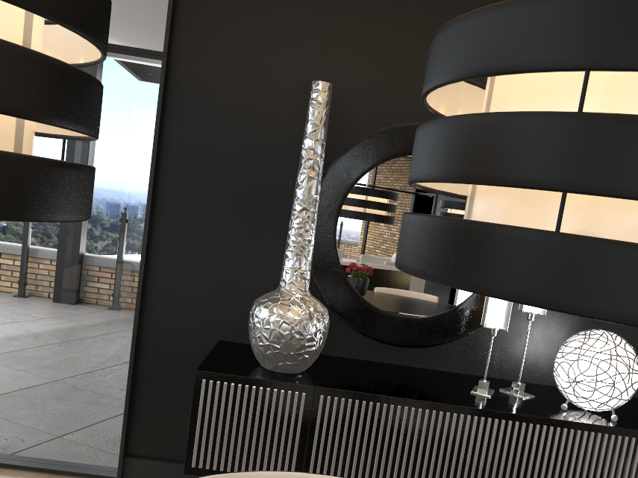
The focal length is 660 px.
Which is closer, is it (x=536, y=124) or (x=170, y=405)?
(x=536, y=124)

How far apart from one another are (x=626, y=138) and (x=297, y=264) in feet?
7.41

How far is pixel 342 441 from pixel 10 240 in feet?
5.99

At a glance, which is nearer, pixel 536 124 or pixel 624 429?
pixel 536 124

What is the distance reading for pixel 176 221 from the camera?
316 centimetres

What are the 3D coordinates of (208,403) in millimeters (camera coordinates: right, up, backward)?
(-440, -656, -2591)

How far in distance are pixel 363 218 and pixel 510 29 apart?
2.55 meters

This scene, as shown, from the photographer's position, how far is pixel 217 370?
262cm

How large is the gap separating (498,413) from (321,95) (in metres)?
1.47

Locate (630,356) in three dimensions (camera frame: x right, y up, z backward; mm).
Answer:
(1286, -483, -2656)

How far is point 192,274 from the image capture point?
3171 millimetres

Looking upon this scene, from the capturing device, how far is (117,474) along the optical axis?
10.4 ft

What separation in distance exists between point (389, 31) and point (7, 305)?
2.21 meters

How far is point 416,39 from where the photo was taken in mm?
3118

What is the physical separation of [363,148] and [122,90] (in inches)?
44.8

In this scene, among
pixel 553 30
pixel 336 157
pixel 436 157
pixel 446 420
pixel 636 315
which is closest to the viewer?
pixel 636 315

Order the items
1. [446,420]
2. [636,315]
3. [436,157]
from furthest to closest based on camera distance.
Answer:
[446,420], [436,157], [636,315]

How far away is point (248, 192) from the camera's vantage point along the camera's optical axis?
315 cm

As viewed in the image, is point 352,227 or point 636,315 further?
point 352,227

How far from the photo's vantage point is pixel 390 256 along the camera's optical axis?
124 inches

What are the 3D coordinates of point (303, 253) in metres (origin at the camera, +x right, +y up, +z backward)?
(-0.06, -0.06, -2.74)

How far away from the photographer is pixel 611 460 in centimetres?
260

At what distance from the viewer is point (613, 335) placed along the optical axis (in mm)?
2727
